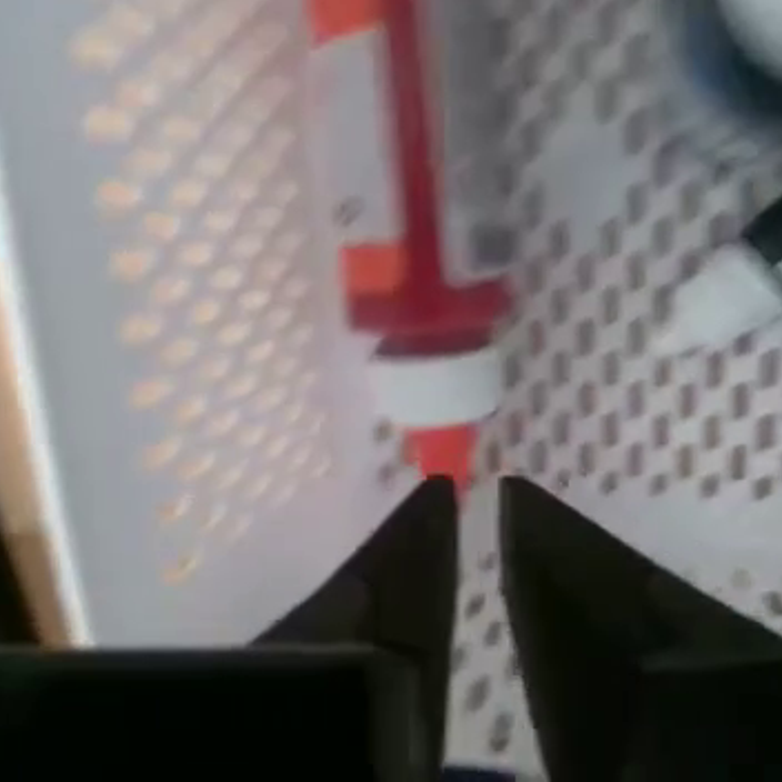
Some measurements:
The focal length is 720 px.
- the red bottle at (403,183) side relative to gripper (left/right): left
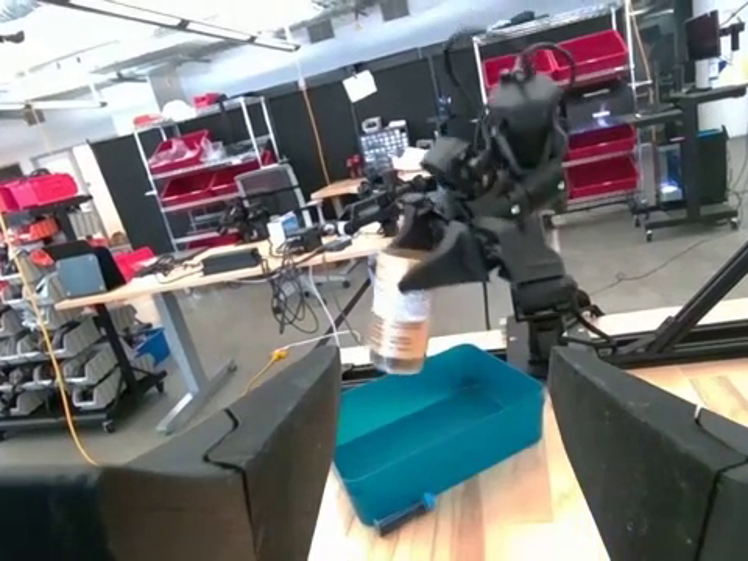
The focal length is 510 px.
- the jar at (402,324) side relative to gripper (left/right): left
